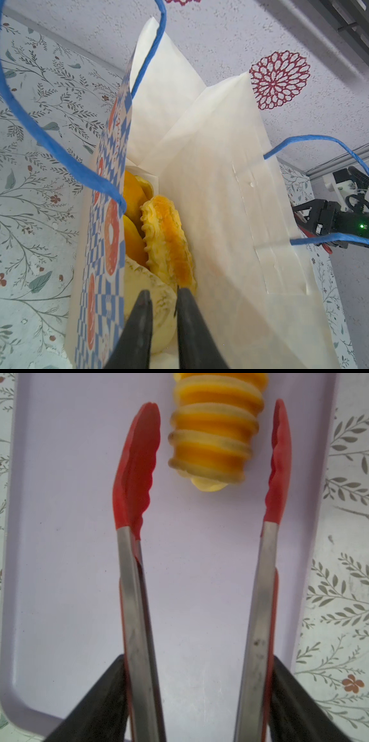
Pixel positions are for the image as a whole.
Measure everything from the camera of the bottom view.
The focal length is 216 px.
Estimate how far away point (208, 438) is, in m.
0.127
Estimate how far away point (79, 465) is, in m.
0.197
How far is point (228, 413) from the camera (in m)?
0.126
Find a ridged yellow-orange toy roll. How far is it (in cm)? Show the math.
Location: (215, 430)
Edge pixels: (171, 419), (258, 425)
Span in the image = √((258 - 171)² + (425 - 419)²) = 87 px
Actual span ≈ 5.5 cm
Depth = focal length × actual span / span in the image = 216 × 5.5 / 87 = 13.7 cm
